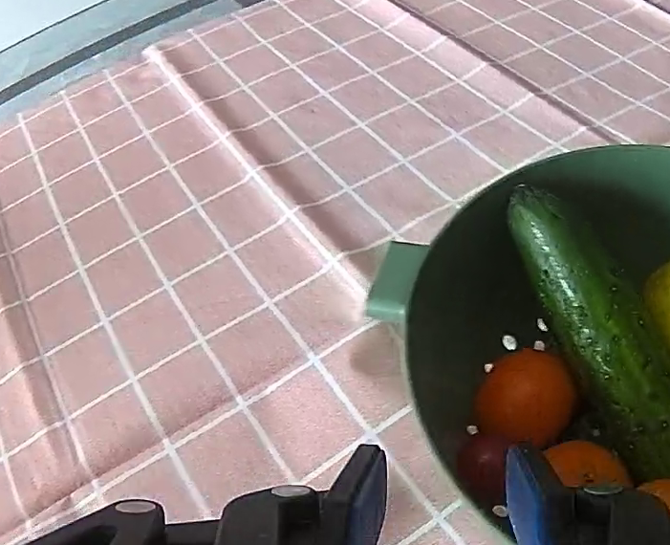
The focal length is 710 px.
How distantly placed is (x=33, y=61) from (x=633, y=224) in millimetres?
1478

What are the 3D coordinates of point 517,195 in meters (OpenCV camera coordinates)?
(0.070, -0.030, 0.268)

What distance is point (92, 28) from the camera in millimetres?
1503

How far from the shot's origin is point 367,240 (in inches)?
14.65

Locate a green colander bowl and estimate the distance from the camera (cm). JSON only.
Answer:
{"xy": [633, 155], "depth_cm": 27.8}

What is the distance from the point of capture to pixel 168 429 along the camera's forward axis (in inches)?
12.28

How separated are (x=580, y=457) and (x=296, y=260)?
0.18 m

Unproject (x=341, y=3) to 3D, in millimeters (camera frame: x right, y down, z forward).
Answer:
(1, -220, 557)

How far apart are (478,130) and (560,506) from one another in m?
0.34

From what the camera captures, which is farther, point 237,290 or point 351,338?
point 237,290

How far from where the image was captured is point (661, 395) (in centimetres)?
23.7

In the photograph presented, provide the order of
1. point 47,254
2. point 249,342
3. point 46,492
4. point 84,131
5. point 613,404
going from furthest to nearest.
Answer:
point 84,131, point 47,254, point 249,342, point 46,492, point 613,404

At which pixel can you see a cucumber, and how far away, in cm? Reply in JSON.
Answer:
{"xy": [614, 341], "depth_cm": 24.4}

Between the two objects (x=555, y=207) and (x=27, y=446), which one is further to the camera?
(x=27, y=446)

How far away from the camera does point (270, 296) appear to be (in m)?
0.36

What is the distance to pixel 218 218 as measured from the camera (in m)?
0.40

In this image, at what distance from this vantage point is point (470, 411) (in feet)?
0.85

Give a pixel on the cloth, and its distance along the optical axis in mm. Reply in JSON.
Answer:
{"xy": [107, 274], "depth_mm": 385}

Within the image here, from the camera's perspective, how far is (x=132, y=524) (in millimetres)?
94

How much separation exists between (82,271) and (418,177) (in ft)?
0.65

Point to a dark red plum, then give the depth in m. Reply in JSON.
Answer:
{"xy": [485, 461], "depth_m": 0.238}
